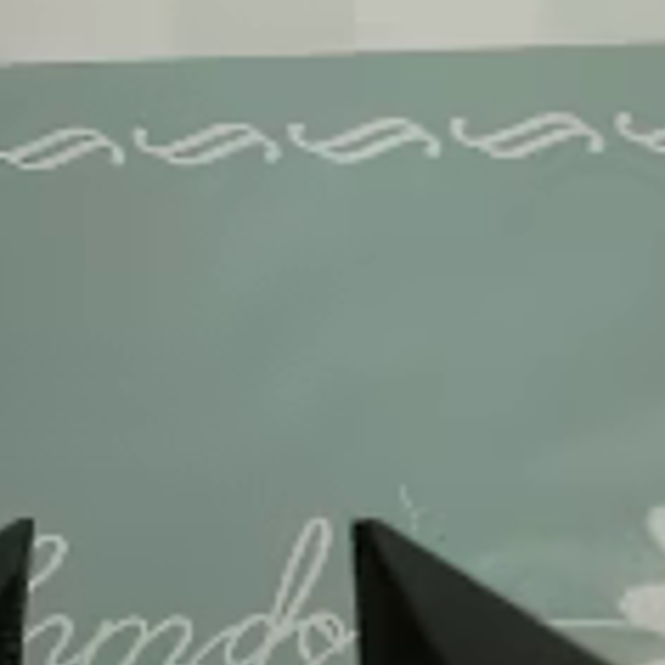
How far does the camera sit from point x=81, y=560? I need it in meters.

about 0.320 m

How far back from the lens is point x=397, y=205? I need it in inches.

about 11.9 in

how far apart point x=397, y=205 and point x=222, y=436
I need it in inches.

about 2.7 in

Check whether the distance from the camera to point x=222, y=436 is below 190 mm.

no

